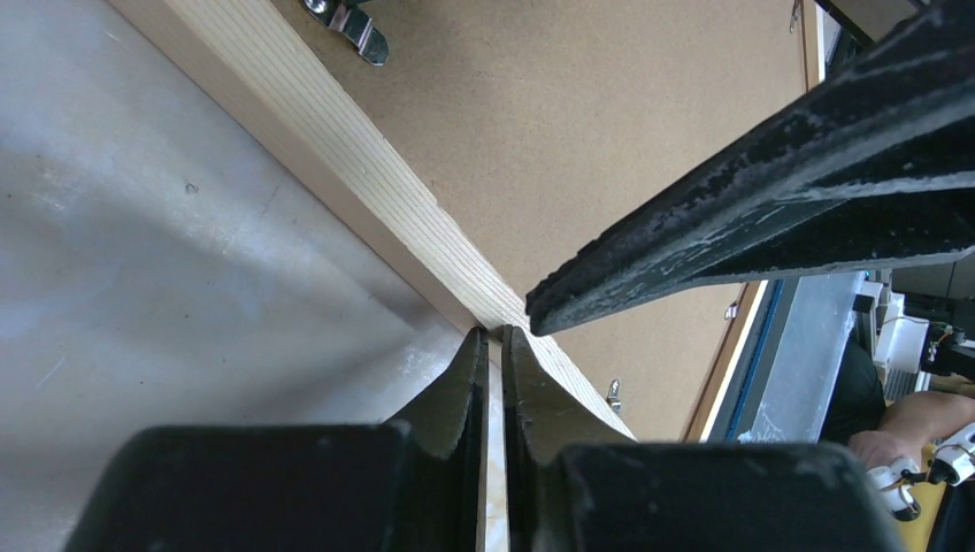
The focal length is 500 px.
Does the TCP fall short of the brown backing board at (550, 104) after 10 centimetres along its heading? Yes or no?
No.
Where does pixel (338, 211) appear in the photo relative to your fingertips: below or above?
In the photo, pixel (338, 211) is above the fingertips.
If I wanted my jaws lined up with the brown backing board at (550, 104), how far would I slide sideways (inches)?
0.7 inches to the right to line up with the brown backing board at (550, 104).
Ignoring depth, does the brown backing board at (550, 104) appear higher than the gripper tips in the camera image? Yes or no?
Yes.
